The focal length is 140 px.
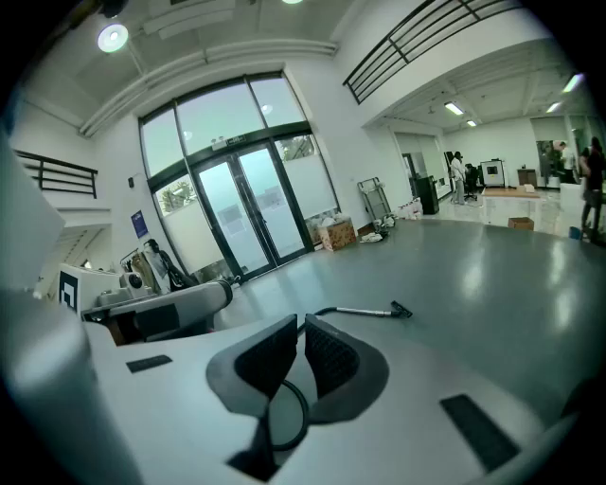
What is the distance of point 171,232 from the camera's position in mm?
2148

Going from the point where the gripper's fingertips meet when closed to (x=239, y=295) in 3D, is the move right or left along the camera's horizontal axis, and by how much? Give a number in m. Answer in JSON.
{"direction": "left", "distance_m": 1.043}

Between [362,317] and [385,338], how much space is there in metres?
0.280

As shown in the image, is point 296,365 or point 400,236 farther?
point 400,236

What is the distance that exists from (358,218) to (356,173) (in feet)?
3.101

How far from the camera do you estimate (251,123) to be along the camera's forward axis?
2.215 metres

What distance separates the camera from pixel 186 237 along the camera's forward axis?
2.249 metres

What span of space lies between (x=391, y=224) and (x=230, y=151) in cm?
344.2

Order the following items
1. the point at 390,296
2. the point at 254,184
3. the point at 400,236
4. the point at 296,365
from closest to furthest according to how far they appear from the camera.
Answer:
the point at 296,365 < the point at 390,296 < the point at 400,236 < the point at 254,184

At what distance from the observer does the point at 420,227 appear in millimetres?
2143

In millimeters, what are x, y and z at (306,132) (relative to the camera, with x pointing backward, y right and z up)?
(-2576, 97, 2327)

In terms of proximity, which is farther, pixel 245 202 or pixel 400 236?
pixel 245 202

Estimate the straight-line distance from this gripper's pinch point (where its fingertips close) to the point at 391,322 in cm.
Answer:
117.8

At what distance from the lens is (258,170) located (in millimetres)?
2446

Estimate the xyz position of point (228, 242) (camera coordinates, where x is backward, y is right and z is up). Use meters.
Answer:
(-2.492, -1.347, 0.023)

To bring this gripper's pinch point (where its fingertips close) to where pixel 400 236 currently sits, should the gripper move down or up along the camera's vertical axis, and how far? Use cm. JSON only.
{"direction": "up", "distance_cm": 17.1}

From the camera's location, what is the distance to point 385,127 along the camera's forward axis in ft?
9.291

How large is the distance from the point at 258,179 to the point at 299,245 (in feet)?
4.945

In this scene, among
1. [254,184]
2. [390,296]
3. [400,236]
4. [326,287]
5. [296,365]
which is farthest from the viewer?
[254,184]

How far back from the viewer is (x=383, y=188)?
2950mm

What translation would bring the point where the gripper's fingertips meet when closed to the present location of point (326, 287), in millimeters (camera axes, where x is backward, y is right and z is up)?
(-1559, 299, -476)

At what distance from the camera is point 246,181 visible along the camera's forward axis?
242.0 centimetres

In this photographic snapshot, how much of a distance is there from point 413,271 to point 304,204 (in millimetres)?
2193

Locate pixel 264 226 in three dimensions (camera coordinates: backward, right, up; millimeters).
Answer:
(-2641, -694, 307)

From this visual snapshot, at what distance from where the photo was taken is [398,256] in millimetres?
1681

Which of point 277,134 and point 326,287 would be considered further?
point 277,134

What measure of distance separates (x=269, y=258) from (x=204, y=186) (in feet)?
5.973
